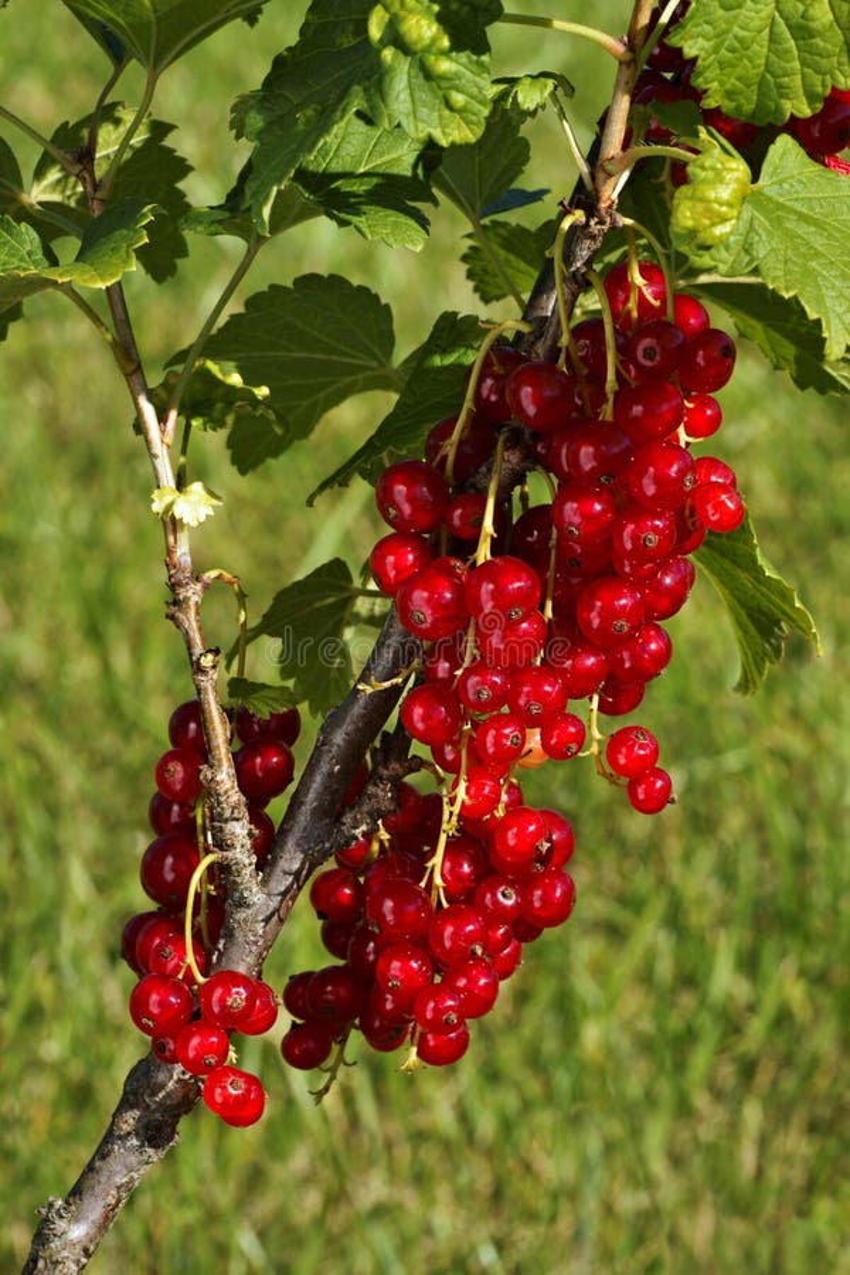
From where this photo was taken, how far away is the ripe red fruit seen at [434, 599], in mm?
Approximately 294 millimeters

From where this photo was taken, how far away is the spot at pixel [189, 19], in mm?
Approximately 312 millimeters

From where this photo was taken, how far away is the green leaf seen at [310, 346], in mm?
Approximately 367 millimeters

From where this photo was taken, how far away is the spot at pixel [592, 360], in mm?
Approximately 304 millimeters

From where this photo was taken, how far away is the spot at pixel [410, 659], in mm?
Approximately 316 millimeters

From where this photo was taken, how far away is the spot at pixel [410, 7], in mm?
Approximately 274 millimeters

